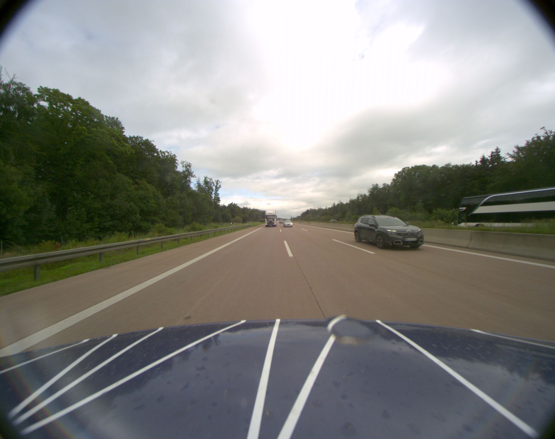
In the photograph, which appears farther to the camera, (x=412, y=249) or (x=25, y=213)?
(x=25, y=213)

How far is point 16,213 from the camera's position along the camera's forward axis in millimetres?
21379

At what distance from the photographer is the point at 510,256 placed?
727 cm

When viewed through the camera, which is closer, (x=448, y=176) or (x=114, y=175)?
(x=114, y=175)

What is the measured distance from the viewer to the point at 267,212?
149 ft

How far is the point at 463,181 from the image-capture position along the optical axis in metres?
71.8

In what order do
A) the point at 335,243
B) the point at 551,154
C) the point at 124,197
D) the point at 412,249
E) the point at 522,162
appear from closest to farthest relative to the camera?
the point at 412,249, the point at 335,243, the point at 124,197, the point at 551,154, the point at 522,162

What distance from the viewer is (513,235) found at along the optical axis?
7.55 metres

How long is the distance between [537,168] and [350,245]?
70692mm

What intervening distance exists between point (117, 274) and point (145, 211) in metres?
40.0

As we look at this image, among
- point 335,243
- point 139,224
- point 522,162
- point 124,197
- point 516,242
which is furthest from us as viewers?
point 522,162

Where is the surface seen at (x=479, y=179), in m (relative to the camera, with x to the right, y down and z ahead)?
(68.23, -14.30, 66.05)

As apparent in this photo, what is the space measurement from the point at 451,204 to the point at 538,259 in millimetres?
92925

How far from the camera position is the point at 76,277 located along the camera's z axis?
6.14m

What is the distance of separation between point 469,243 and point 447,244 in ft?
3.39

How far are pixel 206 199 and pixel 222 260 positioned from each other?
235 ft

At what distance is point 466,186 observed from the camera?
7127 cm

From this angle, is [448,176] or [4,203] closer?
[4,203]

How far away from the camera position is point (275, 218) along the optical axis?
45158 mm

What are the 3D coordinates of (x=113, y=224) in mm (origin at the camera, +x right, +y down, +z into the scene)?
(-28446, 491, 33660)

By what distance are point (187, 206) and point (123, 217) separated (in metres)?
19.9

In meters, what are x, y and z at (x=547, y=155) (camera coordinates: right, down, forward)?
(62.50, -15.32, 45.22)

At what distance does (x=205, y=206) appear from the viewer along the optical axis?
66.4 metres
